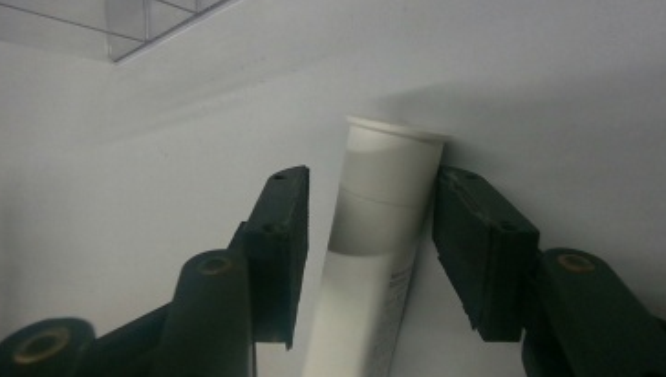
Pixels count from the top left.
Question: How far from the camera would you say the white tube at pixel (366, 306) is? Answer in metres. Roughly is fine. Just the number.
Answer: 0.09

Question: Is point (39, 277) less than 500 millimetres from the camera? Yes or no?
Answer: yes

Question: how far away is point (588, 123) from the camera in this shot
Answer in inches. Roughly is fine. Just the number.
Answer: 3

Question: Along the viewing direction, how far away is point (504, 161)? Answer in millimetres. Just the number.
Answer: 99

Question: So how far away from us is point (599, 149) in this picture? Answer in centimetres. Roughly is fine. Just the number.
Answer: 9

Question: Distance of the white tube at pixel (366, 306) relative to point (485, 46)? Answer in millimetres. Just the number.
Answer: 71

